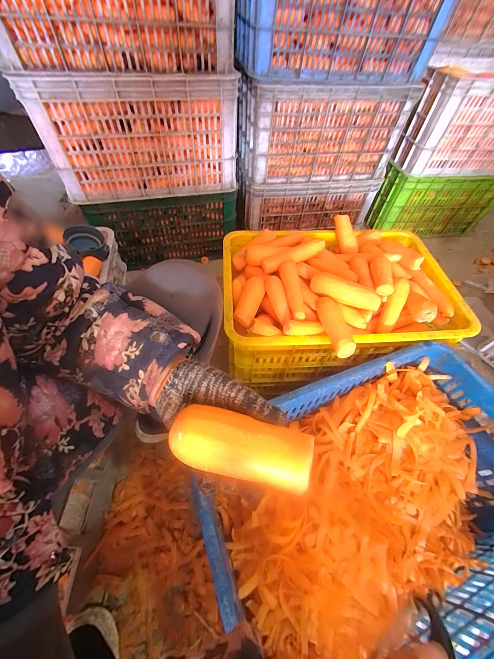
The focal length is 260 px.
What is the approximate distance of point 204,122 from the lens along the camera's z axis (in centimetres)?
65.8

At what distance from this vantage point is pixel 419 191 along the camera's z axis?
3.042ft

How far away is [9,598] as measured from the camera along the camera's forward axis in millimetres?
238

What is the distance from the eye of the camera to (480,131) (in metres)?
0.77

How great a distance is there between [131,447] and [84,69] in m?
0.83

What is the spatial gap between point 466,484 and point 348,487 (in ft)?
0.70

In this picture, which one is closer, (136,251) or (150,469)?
(150,469)

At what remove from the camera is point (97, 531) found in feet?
1.70

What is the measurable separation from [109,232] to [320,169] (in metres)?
0.68

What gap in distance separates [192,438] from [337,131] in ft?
3.02

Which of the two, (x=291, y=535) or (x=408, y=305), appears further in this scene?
(x=408, y=305)

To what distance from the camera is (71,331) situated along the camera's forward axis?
0.29 m

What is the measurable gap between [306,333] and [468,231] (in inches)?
42.79

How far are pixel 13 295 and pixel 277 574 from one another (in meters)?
0.47

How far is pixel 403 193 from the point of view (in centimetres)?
95.1

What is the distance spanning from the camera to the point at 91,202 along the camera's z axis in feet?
2.45

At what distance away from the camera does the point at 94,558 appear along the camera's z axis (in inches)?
19.58

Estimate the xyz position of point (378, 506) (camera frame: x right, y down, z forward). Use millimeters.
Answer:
(226, 305, 441)

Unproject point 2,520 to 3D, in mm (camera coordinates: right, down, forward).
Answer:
(-221, 173, 231)

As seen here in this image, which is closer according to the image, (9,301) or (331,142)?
(9,301)

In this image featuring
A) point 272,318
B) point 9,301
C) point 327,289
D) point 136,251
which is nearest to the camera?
point 9,301

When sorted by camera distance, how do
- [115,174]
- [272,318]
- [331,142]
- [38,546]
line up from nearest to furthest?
[38,546]
[272,318]
[115,174]
[331,142]

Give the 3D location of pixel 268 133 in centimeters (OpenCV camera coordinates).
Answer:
(6.1, -54.9, 71.8)
